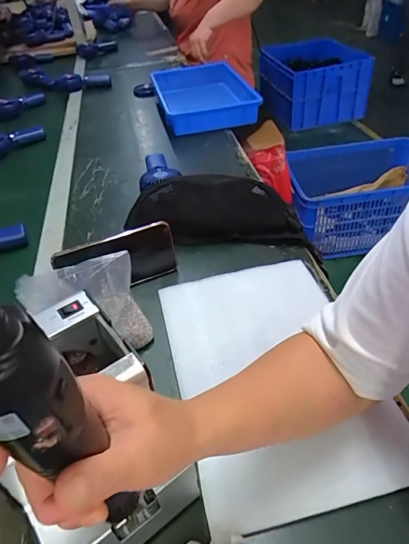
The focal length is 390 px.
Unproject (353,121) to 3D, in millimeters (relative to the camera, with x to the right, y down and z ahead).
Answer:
(942, -956, 2448)

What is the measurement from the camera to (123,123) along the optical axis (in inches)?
42.52

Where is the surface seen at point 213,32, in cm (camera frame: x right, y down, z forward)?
(3.1, -78.6, 126.8)

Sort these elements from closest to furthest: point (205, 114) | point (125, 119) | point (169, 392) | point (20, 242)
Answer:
point (169, 392) → point (20, 242) → point (205, 114) → point (125, 119)

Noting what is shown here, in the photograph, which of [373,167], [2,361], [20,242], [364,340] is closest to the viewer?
[2,361]

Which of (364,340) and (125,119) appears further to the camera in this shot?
(125,119)

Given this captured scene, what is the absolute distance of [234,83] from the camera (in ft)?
3.458

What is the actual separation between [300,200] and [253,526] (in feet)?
4.169

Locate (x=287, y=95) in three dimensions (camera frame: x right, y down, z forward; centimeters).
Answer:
(47.9, -102.5, 223.9)

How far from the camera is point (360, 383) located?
1.160ft

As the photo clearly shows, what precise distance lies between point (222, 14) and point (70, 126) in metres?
0.590

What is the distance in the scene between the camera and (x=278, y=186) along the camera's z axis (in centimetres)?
138.7

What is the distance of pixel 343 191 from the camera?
5.940 ft

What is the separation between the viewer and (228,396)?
0.282 meters

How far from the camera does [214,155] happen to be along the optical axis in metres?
0.903

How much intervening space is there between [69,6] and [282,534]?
2.203m

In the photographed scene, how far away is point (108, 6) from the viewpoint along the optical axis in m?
2.092

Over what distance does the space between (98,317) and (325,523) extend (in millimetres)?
275

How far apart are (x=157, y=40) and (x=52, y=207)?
118.9cm

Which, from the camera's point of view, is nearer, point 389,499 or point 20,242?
point 389,499

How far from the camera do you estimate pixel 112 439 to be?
0.211 meters

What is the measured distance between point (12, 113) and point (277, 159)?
33.41 inches

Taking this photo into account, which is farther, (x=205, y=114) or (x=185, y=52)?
(x=185, y=52)
